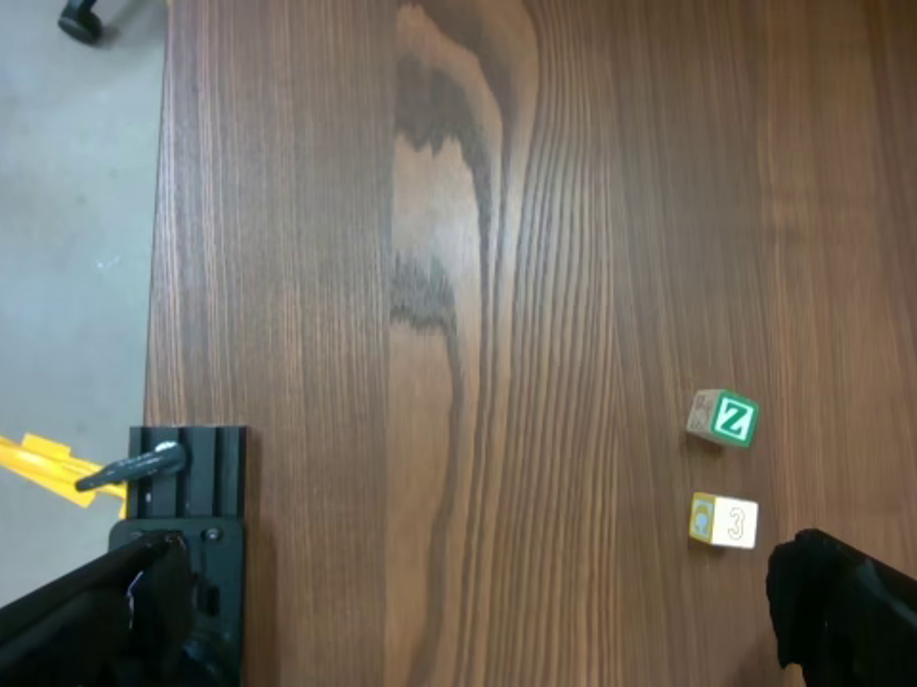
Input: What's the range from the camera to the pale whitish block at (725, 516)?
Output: 39.2 cm
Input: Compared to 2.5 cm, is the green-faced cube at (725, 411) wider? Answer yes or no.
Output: yes
